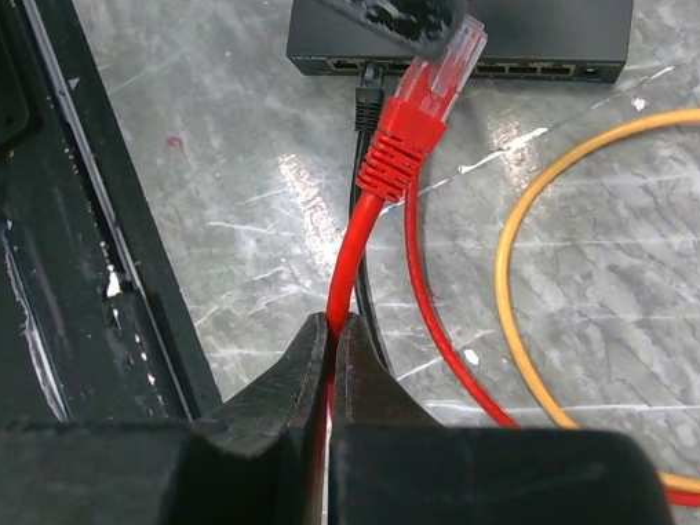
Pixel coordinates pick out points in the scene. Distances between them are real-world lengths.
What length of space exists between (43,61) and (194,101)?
117 mm

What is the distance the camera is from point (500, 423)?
0.247 metres

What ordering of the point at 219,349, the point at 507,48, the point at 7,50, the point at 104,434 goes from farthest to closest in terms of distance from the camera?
the point at 7,50, the point at 219,349, the point at 507,48, the point at 104,434

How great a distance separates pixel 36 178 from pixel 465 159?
0.263m

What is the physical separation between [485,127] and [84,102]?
0.244 metres

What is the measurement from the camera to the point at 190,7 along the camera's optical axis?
319 mm

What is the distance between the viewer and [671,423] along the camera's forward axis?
239mm

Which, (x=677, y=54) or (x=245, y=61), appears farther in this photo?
(x=245, y=61)

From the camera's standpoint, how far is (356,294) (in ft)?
0.916

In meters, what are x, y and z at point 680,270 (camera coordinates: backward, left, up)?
(-0.241, -0.149, -0.004)

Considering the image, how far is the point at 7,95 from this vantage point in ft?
1.115

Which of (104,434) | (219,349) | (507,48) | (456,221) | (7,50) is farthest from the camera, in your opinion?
(7,50)

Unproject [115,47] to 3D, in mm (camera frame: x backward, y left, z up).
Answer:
(-332, 144, 132)

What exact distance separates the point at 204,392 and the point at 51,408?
0.102 m

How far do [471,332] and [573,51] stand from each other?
13.5cm

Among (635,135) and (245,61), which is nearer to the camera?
(635,135)

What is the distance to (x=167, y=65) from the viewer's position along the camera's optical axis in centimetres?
32.1

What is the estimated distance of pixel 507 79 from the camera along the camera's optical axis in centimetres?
26.5

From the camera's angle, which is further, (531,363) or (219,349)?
(219,349)

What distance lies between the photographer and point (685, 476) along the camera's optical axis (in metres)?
0.236

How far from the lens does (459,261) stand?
0.268 metres

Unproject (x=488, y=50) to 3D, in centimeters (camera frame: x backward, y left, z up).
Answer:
(-24.4, -6.3, 9.6)

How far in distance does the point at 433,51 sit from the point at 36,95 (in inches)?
12.64
